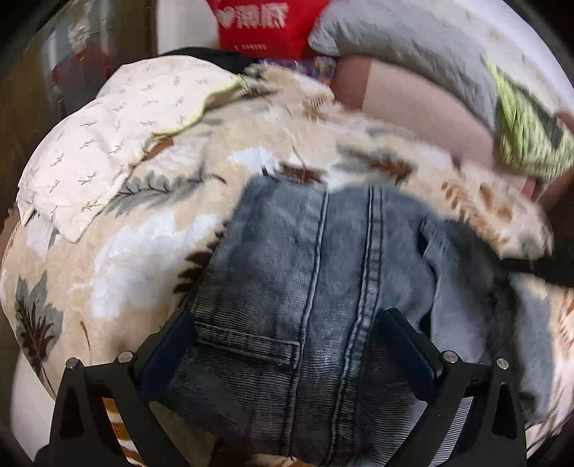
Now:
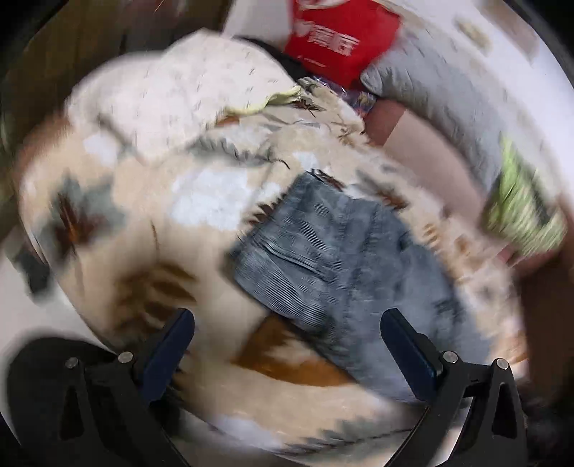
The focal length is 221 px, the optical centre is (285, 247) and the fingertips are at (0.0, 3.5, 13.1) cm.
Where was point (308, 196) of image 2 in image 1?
[256, 214]
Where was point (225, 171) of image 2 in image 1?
[147, 219]
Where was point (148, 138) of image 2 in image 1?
[64, 211]
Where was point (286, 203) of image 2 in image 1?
[226, 238]
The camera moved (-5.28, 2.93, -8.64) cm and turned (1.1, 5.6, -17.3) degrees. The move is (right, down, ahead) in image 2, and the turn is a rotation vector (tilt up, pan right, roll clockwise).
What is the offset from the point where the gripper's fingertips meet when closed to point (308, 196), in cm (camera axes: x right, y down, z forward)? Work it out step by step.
Same point in image 1: (256, 214)
Lens distortion: small
Without the rotation = (256, 214) rotated by (-1.1, -5.6, 17.3) degrees = (245, 207)
Shift in x = 245 - 308 = -63 px
Pixels from centre = 245 - 285 = -40 px
Depth = (focal length · move right - pixels from centre · move ahead) / shift = (221 · (-5.28) - (-40) · (-8.64)) / (-63) = (-1166.88 - 345.6) / (-63) = -1512.48 / (-63) = 24.0 cm
Right of the camera = (x - centre x) · depth / focal length = (308 - 285) · 24.0 / 221 = 2.5 cm
Down from the camera = (y - centre y) · depth / focal length = (196 - 247) · 24.0 / 221 = -5.5 cm
Offset = (right, down, depth) - fingertips = (2.5, -5.5, 24.0) - (0.0, 3.5, 13.1) = (2.5, -9.0, 10.9) cm
Between the fingers? no
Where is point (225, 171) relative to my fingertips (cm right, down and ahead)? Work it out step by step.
Same point in image 1: (147, 219)
Lens distortion: too large to triangulate
Depth by eye ≈ 23.8 cm
Right of the camera ≈ -7.0 cm
Down from the camera ≈ -8.7 cm
Offset = (right, down, depth) - fingertips = (-7.0, -8.7, 23.8) - (0.0, 3.5, 13.1) = (-7.0, -12.2, 10.7) cm
Between the fingers? no
